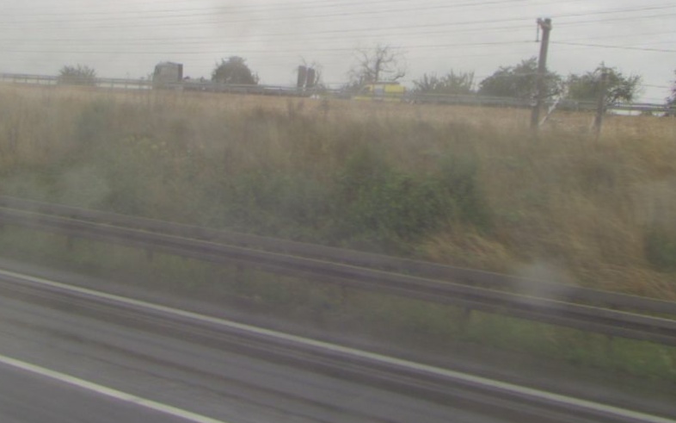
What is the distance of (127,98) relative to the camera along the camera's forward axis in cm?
2709

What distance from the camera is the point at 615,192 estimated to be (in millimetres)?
17507

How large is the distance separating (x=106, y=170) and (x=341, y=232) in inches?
306

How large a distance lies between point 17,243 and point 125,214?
10.8ft

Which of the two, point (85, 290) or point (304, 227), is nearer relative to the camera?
point (85, 290)

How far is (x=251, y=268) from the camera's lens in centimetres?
1419

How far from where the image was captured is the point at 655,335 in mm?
11008

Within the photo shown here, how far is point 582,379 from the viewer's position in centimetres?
1136

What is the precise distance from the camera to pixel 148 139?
2250 cm

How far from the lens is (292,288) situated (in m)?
13.6

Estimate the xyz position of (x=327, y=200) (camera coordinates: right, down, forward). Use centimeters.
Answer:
(-26, -22, 1802)

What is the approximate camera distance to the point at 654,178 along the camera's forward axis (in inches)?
683

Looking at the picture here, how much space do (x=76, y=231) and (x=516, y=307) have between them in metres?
8.32

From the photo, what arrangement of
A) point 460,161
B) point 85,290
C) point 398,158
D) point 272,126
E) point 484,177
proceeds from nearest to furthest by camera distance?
point 85,290
point 460,161
point 484,177
point 398,158
point 272,126

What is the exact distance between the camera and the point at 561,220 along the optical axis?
54.0ft

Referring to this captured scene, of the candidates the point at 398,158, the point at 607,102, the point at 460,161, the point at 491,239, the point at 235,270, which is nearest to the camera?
the point at 235,270

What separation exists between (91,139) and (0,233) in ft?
23.5

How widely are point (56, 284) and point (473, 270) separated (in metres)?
7.37

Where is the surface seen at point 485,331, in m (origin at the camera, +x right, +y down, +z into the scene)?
(2.00, 1.57, 11.85)

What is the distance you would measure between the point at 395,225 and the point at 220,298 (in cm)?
404

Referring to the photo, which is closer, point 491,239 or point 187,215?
point 491,239

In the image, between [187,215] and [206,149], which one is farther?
[206,149]

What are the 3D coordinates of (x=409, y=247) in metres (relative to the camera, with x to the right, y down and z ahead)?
(1.31, 0.64, 16.03)
